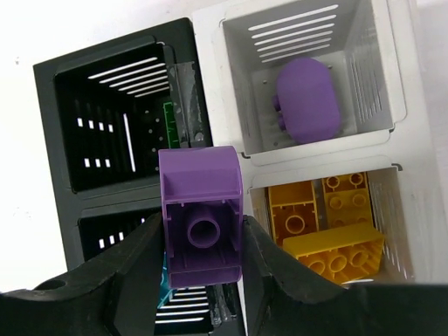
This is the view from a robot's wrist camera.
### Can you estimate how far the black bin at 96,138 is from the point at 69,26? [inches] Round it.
About 7 in

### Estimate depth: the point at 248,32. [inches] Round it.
About 8 in

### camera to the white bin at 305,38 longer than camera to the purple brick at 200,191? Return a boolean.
True

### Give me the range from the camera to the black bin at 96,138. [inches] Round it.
About 10 in

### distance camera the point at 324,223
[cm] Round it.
About 25 cm

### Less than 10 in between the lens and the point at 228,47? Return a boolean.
True

